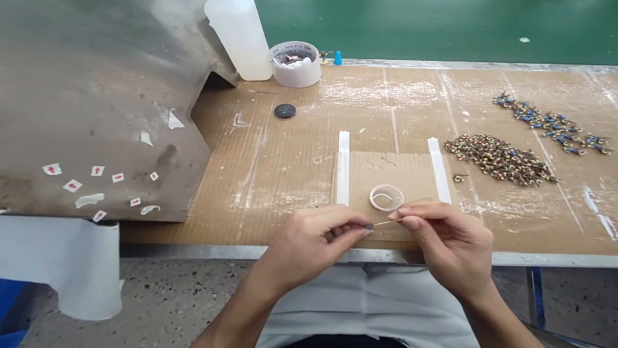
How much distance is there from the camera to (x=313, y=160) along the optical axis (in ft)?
1.09

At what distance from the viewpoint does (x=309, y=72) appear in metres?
0.35

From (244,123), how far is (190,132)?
0.09 m

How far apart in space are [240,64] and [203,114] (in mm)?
120

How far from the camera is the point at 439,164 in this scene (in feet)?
1.03

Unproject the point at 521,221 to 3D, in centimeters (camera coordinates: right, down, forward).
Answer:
(26.6, 7.9, 28.6)

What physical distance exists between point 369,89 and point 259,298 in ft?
1.26

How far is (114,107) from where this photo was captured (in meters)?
0.19

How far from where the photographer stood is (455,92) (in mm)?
354

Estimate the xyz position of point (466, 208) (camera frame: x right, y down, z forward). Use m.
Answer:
(0.202, 0.059, 0.295)

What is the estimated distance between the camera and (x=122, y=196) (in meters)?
0.22

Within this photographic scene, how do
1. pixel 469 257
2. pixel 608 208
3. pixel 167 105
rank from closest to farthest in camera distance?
pixel 469 257, pixel 167 105, pixel 608 208

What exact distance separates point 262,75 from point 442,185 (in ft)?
1.19

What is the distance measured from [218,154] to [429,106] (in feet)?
1.13

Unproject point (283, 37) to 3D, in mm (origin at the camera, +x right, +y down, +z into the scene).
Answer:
(-144, -979, 1122)

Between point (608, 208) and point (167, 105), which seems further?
point (608, 208)

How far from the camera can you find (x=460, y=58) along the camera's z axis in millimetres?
892

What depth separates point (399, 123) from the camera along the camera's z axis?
341mm

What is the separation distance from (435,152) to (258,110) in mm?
286

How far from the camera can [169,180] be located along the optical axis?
274 mm

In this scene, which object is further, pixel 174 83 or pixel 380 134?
pixel 380 134

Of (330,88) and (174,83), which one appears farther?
(330,88)

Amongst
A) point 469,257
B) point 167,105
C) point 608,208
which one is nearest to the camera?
point 469,257
